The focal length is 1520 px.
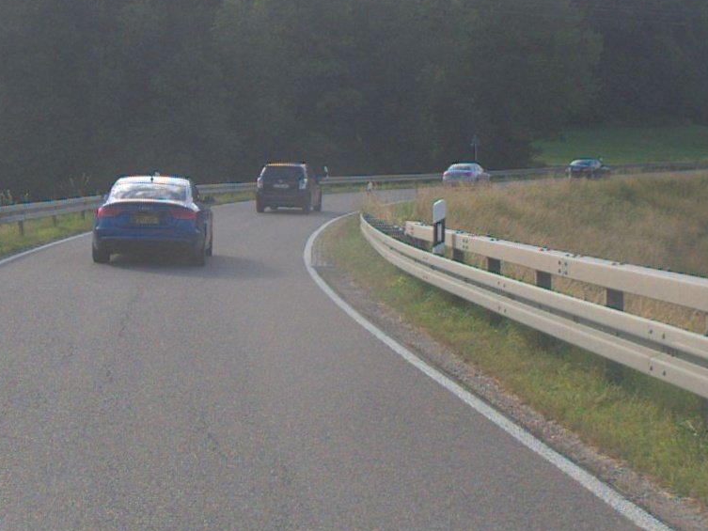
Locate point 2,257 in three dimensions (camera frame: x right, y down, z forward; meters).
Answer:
(-5.85, -0.12, 24.94)

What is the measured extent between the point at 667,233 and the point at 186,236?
62660mm

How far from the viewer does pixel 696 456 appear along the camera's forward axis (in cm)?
870

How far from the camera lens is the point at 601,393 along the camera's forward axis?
10.9m

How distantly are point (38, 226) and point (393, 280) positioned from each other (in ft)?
45.5

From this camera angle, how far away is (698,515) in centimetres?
770

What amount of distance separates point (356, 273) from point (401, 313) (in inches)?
249

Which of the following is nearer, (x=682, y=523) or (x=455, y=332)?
(x=682, y=523)

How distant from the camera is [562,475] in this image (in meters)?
8.68

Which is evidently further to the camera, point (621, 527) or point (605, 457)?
point (605, 457)

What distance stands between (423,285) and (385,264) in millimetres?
5818

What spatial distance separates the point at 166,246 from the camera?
2291 centimetres

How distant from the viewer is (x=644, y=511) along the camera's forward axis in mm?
7894

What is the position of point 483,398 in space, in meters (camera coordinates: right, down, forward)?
(0.94, 0.94, 11.56)

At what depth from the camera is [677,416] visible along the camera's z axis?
9790 mm

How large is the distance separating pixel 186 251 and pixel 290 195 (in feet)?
86.5

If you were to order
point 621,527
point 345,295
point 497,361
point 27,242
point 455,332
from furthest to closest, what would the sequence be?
point 27,242 > point 345,295 > point 455,332 > point 497,361 > point 621,527

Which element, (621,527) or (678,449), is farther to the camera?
(678,449)

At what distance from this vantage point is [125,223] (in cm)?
2273

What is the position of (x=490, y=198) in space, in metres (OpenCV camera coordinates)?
(5.44, -2.60, 62.37)

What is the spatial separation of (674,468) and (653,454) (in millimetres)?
546

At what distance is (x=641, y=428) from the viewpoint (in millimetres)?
9704

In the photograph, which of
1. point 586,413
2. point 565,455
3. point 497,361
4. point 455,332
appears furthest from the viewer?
point 455,332
